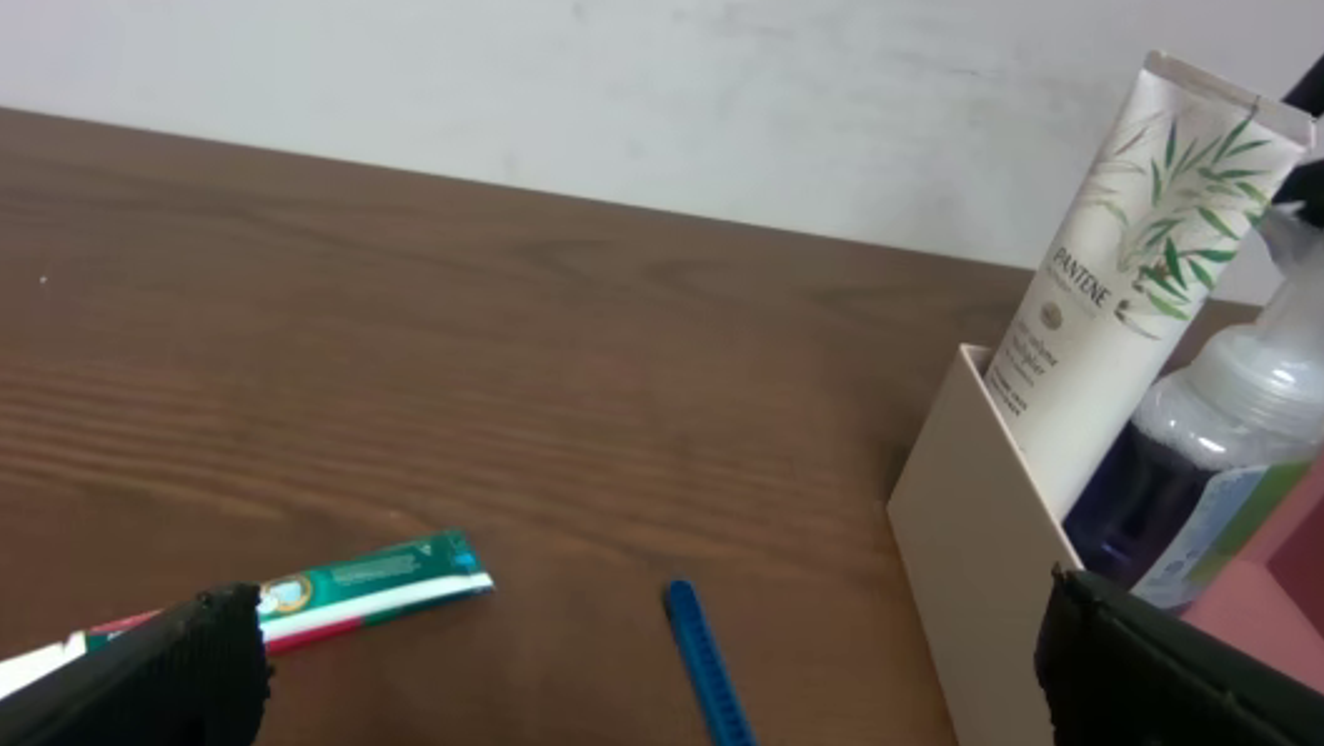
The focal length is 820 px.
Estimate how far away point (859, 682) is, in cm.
29.1
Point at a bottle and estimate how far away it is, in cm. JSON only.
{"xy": [1217, 444], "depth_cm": 27.8}
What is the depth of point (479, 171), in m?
0.597
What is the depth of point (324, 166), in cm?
57.5
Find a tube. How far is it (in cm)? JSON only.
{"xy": [1207, 143], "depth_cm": 23.3}
